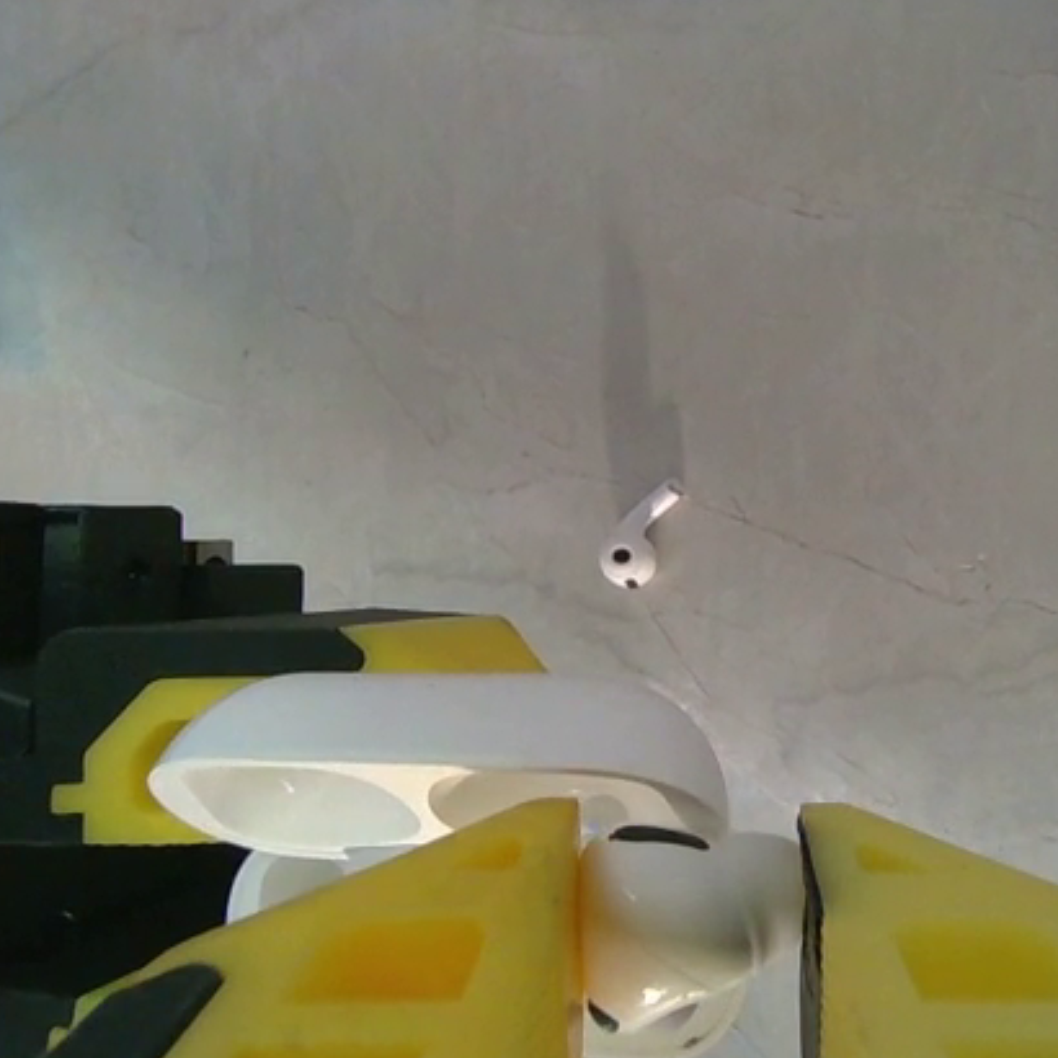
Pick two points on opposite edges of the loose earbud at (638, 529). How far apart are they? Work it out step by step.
Real size ≈ 2.8 cm
Endpoints: (619, 583), (654, 489)
Apparent size = sqrt((654 - 619)^2 + (583 - 489)^2) = 100 px
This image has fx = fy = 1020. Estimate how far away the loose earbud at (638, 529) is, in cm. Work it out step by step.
Depth = focal length * real size / apparent size = 1020 * 2.8 / 100 = 28.6 cm
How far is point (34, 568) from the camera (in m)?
0.151
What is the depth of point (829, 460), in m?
0.255
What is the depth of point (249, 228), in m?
0.374
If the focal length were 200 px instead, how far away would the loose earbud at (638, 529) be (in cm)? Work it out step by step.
Depth = focal length * real size / apparent size = 200 * 2.8 / 100 = 5.6 cm
